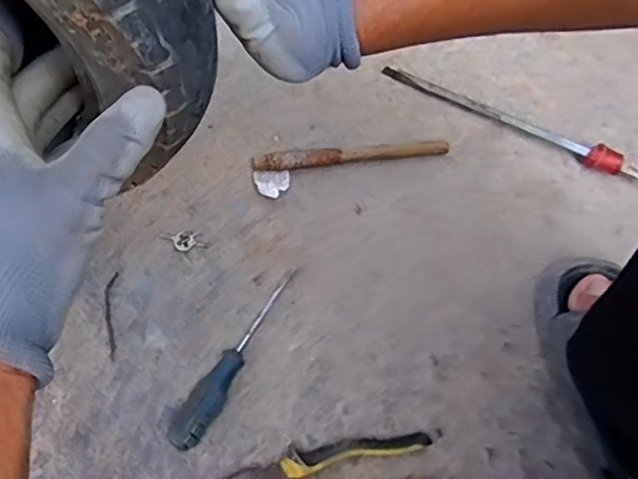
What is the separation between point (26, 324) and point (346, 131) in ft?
1.495

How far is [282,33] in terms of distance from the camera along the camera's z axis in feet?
1.073

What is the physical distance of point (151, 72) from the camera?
0.267m

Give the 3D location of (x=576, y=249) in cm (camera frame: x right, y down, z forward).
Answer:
(24.2, 0.7, 66.8)

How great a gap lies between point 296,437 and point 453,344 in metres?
0.170

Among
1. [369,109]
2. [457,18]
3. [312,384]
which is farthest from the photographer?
[369,109]

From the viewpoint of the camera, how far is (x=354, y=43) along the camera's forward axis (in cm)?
36.4

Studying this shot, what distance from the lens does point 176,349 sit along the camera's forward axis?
1.832 feet

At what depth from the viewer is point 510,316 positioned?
0.638 metres

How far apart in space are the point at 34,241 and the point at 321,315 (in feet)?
1.276

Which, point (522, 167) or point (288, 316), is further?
point (522, 167)

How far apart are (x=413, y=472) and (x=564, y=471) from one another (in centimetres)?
13.9

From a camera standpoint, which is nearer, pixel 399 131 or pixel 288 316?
pixel 288 316

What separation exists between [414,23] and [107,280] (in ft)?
1.170

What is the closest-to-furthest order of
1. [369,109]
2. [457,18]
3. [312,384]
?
1. [457,18]
2. [312,384]
3. [369,109]

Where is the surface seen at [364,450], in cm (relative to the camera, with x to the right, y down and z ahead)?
(3.5, 18.1, 56.4)

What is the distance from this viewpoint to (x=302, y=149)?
2.061ft

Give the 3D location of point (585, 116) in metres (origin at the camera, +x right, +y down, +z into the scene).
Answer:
(0.266, -0.129, 0.703)

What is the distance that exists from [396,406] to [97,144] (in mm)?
429

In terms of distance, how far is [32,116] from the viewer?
0.961ft

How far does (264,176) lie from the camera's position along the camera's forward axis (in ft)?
1.973

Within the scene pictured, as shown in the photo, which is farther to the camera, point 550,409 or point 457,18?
point 550,409

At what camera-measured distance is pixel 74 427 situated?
52.3cm
